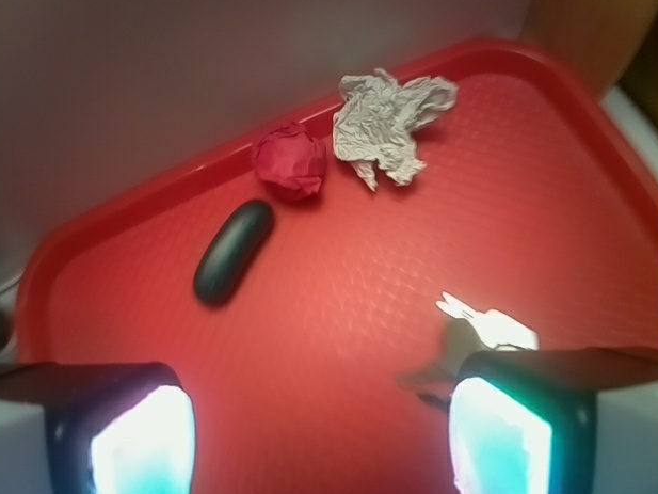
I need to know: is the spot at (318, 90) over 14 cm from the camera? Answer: yep
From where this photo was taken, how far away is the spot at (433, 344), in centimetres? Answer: 19.5 cm.
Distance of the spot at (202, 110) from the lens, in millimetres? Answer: Roughly 203 mm from the viewpoint.
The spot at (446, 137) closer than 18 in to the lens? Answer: yep
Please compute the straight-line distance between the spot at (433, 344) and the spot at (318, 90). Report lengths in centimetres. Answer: About 16.8 cm.
